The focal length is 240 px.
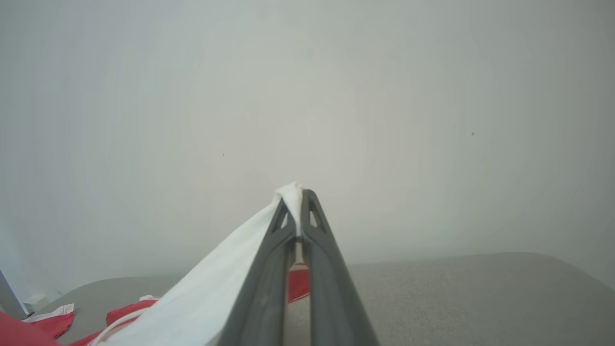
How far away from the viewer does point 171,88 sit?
0.486 metres

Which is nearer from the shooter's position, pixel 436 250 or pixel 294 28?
pixel 294 28

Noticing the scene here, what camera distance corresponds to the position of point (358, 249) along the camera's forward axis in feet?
1.713

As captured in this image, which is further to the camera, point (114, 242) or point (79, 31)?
point (114, 242)

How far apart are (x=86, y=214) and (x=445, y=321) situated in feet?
2.624

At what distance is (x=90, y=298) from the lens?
0.408m

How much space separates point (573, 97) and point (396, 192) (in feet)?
1.193

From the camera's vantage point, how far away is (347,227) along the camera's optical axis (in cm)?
50.7

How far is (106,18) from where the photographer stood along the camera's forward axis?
1.529 feet

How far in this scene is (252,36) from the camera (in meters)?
0.445

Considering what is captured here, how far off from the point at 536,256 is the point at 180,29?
0.759m

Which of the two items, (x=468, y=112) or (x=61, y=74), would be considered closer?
(x=468, y=112)

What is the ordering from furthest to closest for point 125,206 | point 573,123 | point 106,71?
point 125,206, point 106,71, point 573,123

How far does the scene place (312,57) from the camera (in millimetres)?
441

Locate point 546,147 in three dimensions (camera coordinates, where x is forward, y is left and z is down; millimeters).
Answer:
(440, -459, -45)

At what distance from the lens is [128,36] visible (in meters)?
0.469

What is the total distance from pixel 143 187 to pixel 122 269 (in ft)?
0.805

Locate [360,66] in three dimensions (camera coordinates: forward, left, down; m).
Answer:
(0.439, -0.098, -0.194)

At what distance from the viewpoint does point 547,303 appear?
0.937 ft

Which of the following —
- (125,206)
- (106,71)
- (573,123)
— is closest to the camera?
(573,123)

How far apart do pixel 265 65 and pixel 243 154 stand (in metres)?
0.183

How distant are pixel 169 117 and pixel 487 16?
63.9 cm

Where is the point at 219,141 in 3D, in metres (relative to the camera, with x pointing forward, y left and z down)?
(0.501, 0.186, -0.062)
